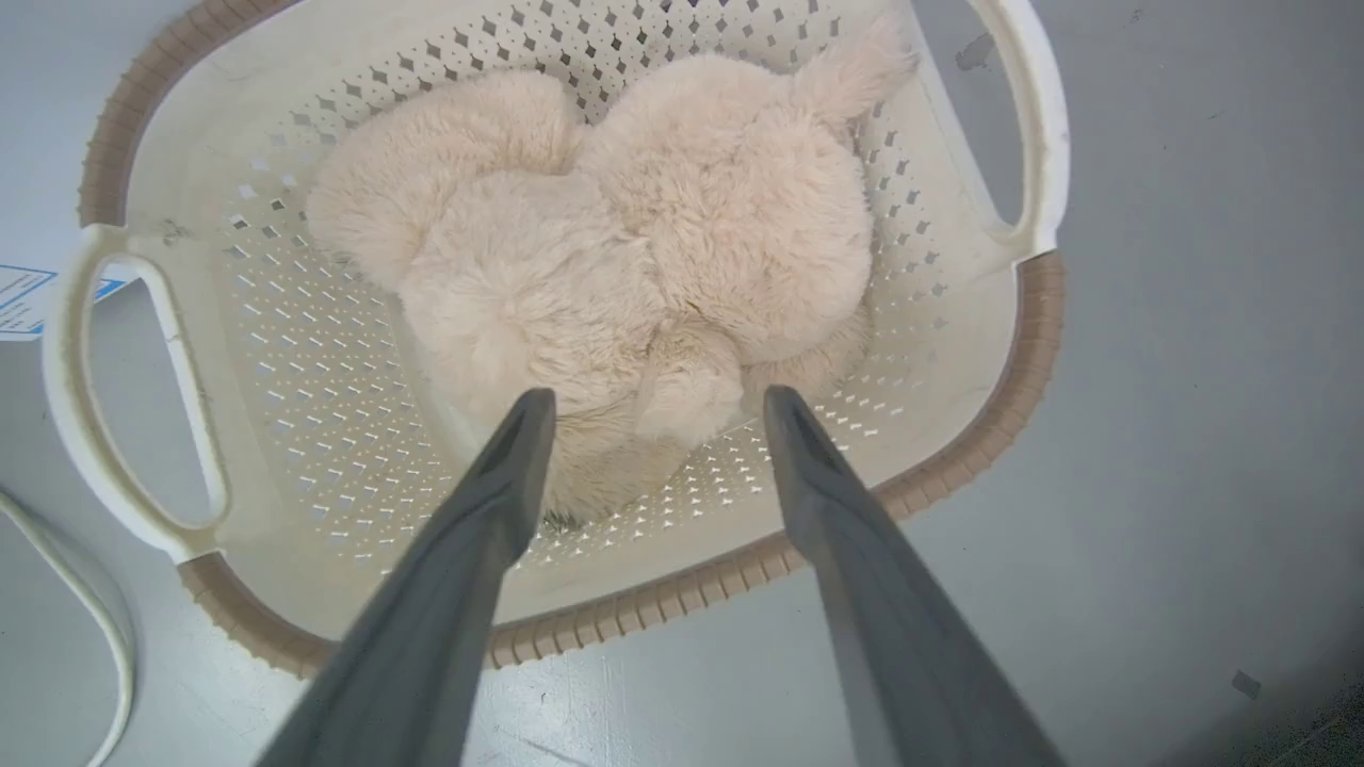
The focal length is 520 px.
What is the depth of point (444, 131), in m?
0.212
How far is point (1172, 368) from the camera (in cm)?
30.1
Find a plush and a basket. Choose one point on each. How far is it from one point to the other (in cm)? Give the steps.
Plush: at (619, 267), depth ≈ 19.5 cm
Basket: at (319, 426), depth ≈ 22.6 cm
Gap in the image plane ≈ 14.9 cm
Depth gap = 22.6 − 19.5 = 3.1 cm
Straight-line distance = √(gap in the image plane² + depth gap²) = √(14.9² + 3.1²) = 15.2 cm
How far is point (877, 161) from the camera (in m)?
0.222
